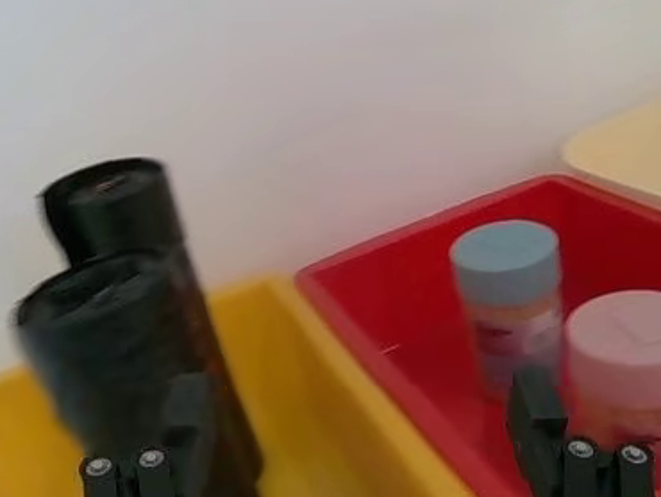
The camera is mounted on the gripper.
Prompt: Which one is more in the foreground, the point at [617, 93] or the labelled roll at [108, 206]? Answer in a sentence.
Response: Between the labelled roll at [108, 206] and the point at [617, 93], the nearer to the camera turns out to be the labelled roll at [108, 206].

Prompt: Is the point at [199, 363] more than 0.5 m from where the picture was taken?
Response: no

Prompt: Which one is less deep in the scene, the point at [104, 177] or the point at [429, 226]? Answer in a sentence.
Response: Comparing the point at [104, 177] and the point at [429, 226], the smaller distance from the camera belongs to the point at [104, 177].

